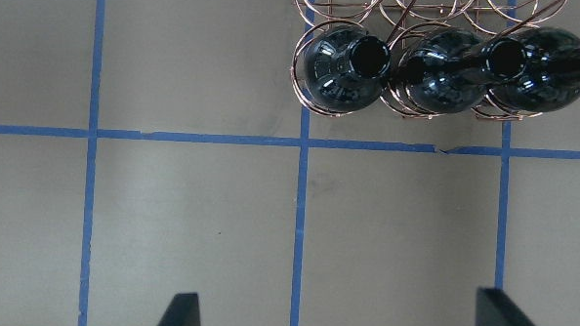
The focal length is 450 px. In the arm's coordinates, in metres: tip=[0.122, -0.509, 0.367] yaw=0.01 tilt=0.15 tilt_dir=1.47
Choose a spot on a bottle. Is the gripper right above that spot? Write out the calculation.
Bottle: at (562, 64)
Where the gripper would land: (308, 201)
Error right in the image ≈ 0.188 m
Error up in the image ≈ 0.118 m
Image right, in the arm's axes = (cos(yaw), sin(yaw)) = (cos(0.01), sin(0.01)) = (1.000, 0.010)
Image up, in the arm's axes = (-sin(yaw), cos(yaw)) = (-0.010, 1.000)
Move = error right × image right + error up × image up = 0.188 × (1.000, 0.010) + 0.118 × (-0.010, 1.000) = (0.187, 0.120) m
Target = tip + move = (0.122, -0.509) + (0.187, 0.120) = (0.309, -0.389) m
Length of the move = √(0.187² + 0.120²) = 0.222 m
Lined up (within 0.02 m)? 0.222 ≥ 0.02, so no
